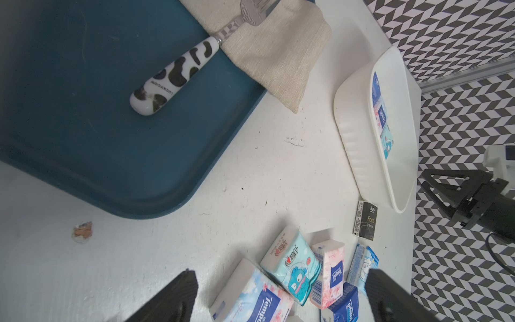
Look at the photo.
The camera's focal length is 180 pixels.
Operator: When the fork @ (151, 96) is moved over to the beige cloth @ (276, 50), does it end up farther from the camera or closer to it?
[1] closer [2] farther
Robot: [2] farther
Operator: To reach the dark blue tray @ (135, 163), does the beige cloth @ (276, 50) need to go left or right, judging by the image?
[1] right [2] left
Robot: [2] left
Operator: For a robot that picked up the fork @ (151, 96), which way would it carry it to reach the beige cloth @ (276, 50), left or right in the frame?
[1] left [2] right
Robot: [2] right
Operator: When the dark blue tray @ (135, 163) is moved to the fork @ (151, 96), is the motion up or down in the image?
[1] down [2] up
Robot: [2] up
